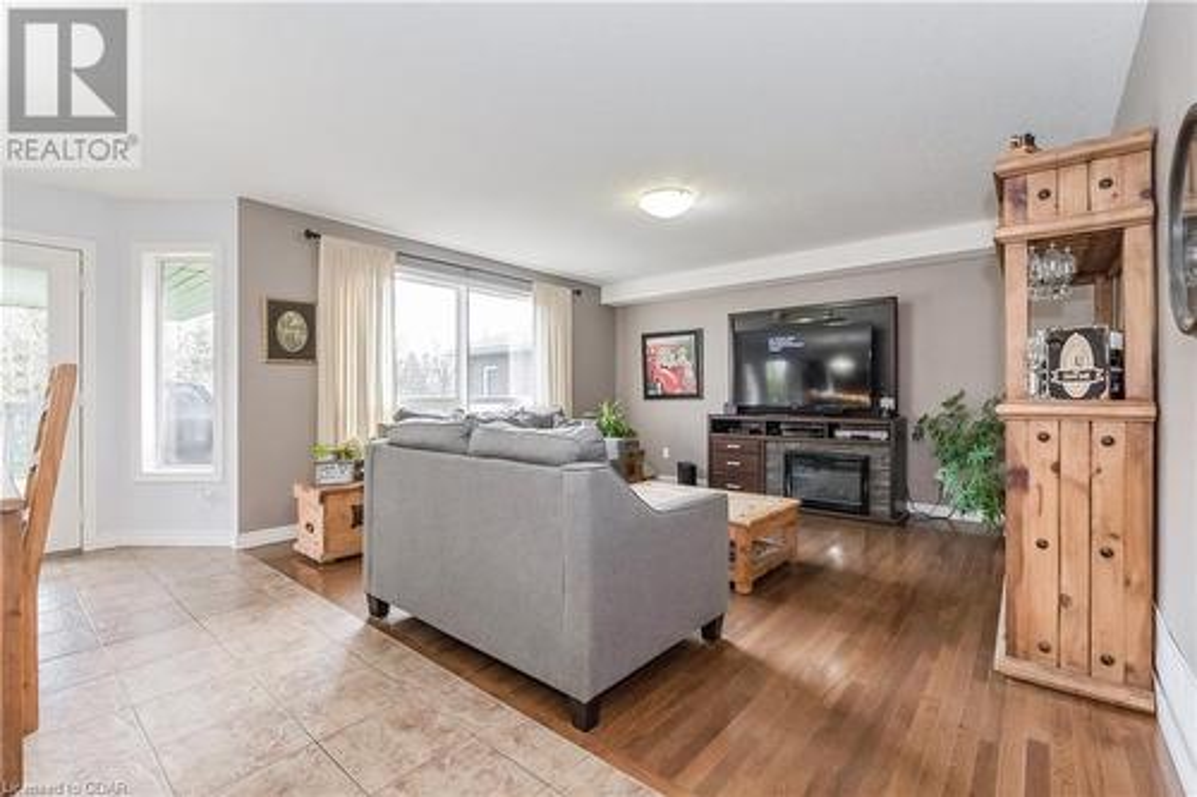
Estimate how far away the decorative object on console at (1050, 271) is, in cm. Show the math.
Endpoints: (1053, 243), (1053, 300)
Actual size ~ 23.5 cm
Size in the image = 300 - 243 = 57 px
Focal length ~ 540 px
Distance = focal length * actual size / size in the image = 540 * 23.5 / 57 = 222.6 cm
